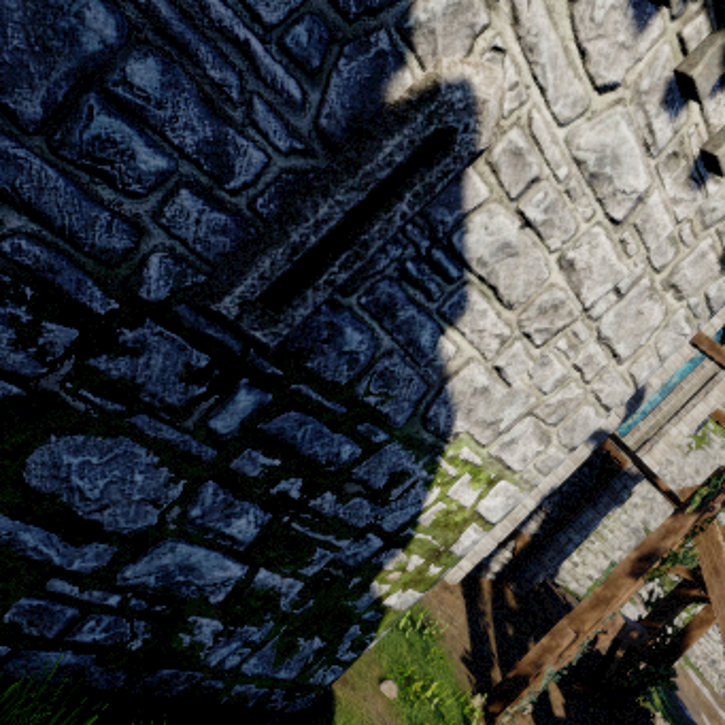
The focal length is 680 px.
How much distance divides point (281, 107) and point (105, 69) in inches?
38.5

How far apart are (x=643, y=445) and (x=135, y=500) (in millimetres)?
14955

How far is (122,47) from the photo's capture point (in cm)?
348

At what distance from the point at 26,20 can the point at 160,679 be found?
584 cm

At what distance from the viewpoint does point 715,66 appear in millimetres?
5060

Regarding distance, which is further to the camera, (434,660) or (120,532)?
(434,660)

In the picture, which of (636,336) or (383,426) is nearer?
(383,426)

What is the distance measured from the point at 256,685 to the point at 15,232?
224 inches

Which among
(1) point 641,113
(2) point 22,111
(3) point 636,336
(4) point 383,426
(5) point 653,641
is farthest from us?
(5) point 653,641

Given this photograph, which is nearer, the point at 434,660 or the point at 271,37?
the point at 271,37

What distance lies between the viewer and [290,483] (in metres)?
6.12

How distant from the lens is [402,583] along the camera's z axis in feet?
26.1

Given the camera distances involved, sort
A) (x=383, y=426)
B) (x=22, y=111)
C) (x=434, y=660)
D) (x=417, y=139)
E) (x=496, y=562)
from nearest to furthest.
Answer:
(x=22, y=111)
(x=417, y=139)
(x=383, y=426)
(x=434, y=660)
(x=496, y=562)

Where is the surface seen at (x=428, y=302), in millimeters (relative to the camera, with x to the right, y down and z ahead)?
(562, -509, 5511)

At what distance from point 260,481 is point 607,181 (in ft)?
12.7

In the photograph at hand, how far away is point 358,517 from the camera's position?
270 inches

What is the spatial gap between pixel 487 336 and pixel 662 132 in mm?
2361

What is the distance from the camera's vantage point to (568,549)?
58.4ft

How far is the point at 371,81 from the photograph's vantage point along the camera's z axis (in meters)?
4.12

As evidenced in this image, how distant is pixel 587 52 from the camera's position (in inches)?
182

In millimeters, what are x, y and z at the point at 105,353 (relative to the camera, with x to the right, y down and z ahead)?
(-1608, -93, 4588)

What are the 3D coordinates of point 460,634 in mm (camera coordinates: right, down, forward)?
(2090, 5383, 14564)

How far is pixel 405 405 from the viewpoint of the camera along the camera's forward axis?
6155 millimetres
